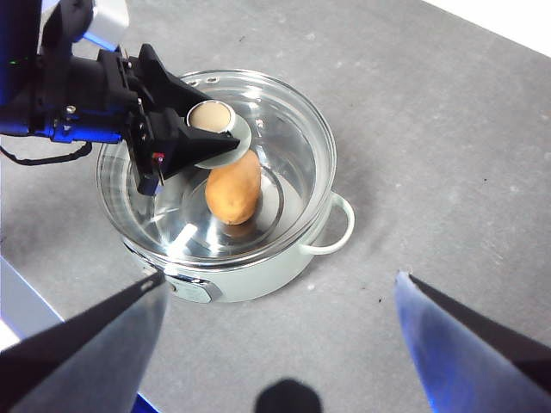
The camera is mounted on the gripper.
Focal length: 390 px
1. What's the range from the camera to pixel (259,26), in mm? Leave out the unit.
704
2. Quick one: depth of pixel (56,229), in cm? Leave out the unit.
52.8
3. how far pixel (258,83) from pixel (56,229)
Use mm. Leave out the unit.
338
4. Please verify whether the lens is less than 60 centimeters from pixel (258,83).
yes
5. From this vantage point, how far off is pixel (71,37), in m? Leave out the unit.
0.285
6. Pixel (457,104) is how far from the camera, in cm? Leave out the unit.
61.4
